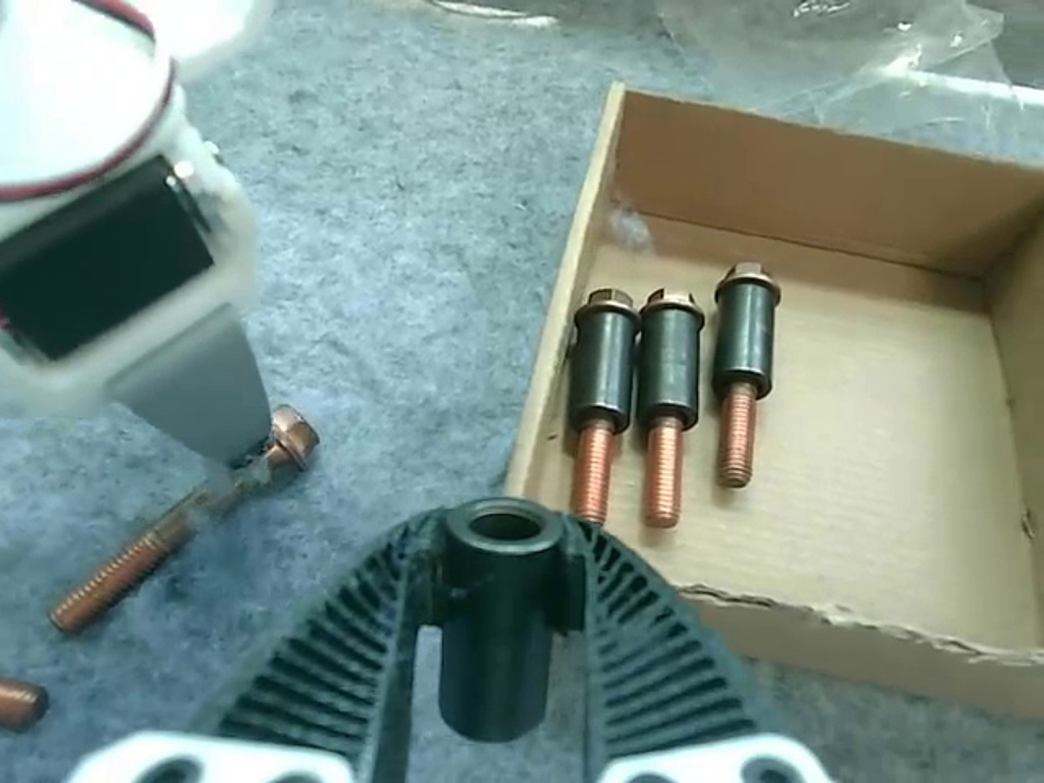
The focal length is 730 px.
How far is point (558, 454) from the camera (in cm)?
21.1
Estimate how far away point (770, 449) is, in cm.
21.7
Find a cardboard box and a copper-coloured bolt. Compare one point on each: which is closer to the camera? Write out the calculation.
Cardboard box: pixel (875, 558), depth ≈ 20.1 cm
Copper-coloured bolt: pixel (23, 700), depth ≈ 16.4 cm
Depths: 16.4 < 20.1
Closer: copper-coloured bolt
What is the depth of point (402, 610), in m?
0.10
